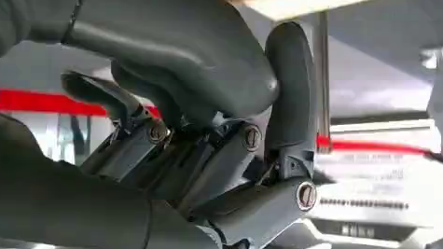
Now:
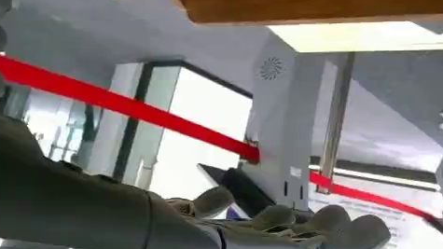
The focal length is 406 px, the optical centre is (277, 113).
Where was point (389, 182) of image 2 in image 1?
[383, 129]
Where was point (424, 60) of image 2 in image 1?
[395, 2]
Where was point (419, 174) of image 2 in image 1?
[411, 115]
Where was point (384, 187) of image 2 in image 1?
[380, 135]
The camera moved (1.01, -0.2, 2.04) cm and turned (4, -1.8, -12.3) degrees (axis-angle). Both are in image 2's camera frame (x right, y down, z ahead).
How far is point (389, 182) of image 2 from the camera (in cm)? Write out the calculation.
Same point in image 1: (383, 129)
Lens distortion: small
Without the rotation = (383, 129) rotated by (-4, 1.8, 12.3) degrees = (388, 182)
Parallax in x = 388 - 389 = -1 px, too small to triangulate
Estimated depth ≈ 699.8 cm
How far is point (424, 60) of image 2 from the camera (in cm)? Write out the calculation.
Same point in image 1: (395, 2)
Lens distortion: small
Without the rotation = (395, 2) rotated by (-4, 1.8, 12.3) degrees = (425, 59)
Parallax in x = 425 - 424 = 1 px, too small to triangulate
Estimated depth ≈ 235.3 cm
